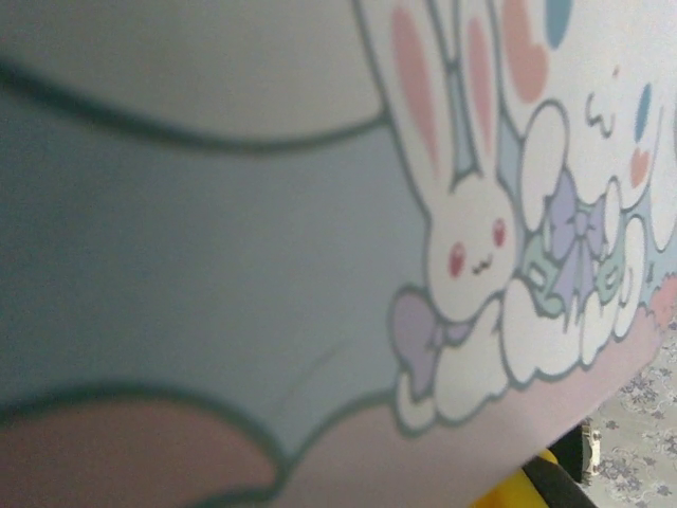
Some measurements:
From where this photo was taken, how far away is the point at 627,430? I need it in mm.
around 542 mm

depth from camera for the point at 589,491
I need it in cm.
around 55.0 cm

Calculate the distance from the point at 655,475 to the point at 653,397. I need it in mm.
around 96 mm

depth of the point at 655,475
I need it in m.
around 0.522 m

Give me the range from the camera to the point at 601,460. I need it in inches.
around 21.6 in

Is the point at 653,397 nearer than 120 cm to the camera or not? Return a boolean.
true

